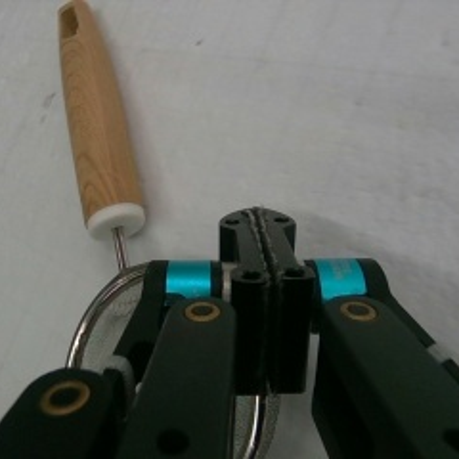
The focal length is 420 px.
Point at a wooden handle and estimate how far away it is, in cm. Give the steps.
Pixel: (96, 119)
Edge pixels: (67, 122), (123, 112)
Size in the image = sqrt((123 - 67)**2 + (122 - 112)**2) = 57 px
True size ~ 2.2 cm
Depth = focal length * true size / size in the image = 420 * 2.2 / 57 = 16.2 cm
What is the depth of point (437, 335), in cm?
9.7
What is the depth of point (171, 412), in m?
0.050
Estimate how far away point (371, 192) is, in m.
0.112
